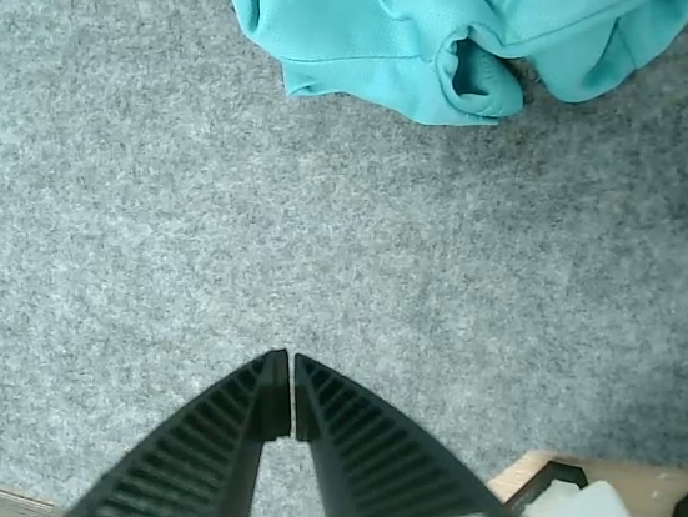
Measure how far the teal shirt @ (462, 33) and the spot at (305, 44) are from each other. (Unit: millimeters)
56mm
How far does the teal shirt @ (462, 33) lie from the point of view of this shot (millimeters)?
181mm
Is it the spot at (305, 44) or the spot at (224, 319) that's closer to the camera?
the spot at (305, 44)
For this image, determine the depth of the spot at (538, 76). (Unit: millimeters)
217mm
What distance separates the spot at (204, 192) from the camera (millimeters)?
249mm
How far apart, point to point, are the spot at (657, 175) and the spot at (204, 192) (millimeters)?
182mm
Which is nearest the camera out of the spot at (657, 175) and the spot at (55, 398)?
the spot at (657, 175)
